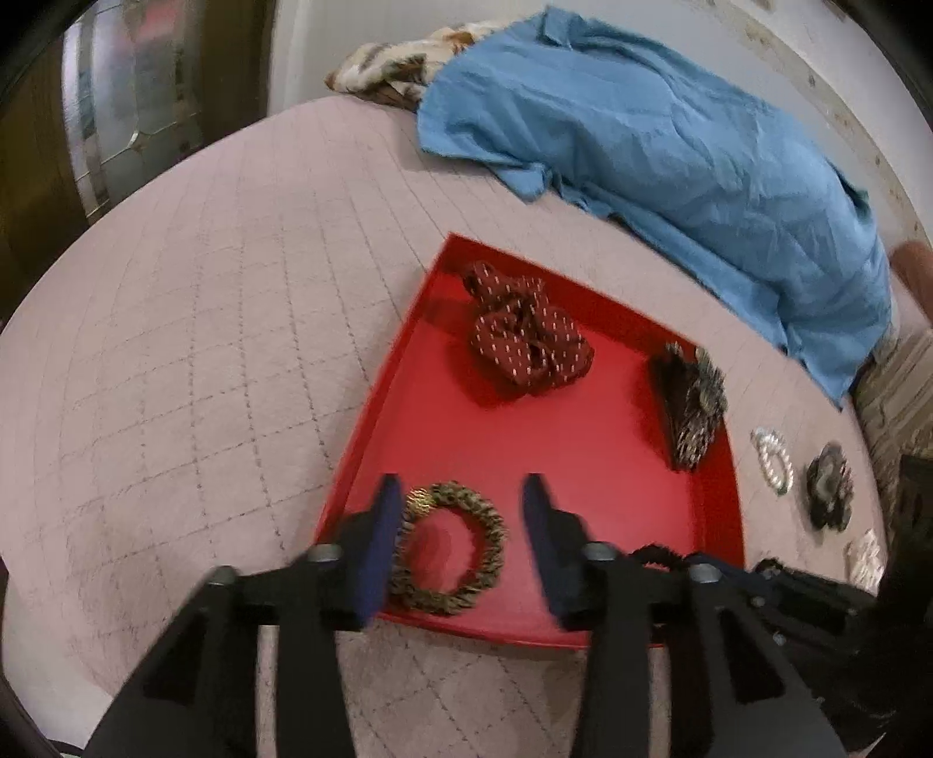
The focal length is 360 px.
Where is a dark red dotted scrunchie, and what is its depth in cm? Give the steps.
Pixel: (525, 336)
Opposite edges: (468, 267), (563, 385)
Size in the image = √((563 - 468)² + (385 - 267)²) = 151 px
True size ≈ 9.1 cm
Depth = focal length × true size / size in the image = 360 × 9.1 / 151 = 21.7 cm
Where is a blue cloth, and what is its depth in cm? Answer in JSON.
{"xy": [671, 158], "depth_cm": 36.1}
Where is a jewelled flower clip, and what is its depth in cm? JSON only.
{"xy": [691, 397], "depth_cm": 20.7}
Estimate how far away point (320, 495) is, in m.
0.151
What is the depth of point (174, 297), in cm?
18.9
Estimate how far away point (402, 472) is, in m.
0.166
